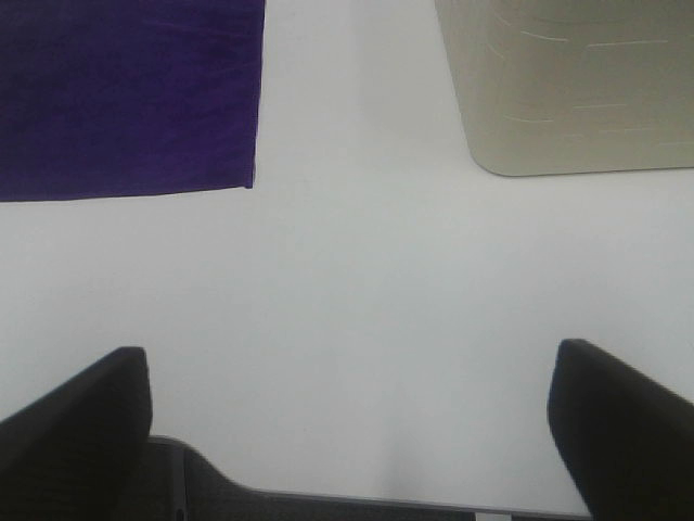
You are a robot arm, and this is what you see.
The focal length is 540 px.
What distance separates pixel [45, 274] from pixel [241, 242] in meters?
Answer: About 0.137 meters.
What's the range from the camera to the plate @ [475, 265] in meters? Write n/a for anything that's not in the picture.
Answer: n/a
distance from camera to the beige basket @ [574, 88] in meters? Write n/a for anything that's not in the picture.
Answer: About 0.341 meters.
